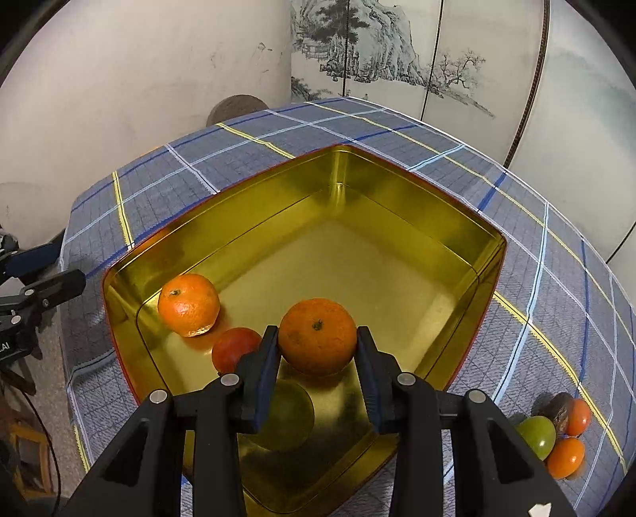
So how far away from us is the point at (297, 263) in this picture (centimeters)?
The depth is 18.3 cm.
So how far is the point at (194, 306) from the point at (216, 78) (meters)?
Close to 1.616 m.
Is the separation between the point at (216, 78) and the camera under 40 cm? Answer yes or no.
No
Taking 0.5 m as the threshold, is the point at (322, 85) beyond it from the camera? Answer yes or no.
Yes
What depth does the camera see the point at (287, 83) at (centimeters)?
135.1 cm from the camera.
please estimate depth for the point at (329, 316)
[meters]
0.106 m.
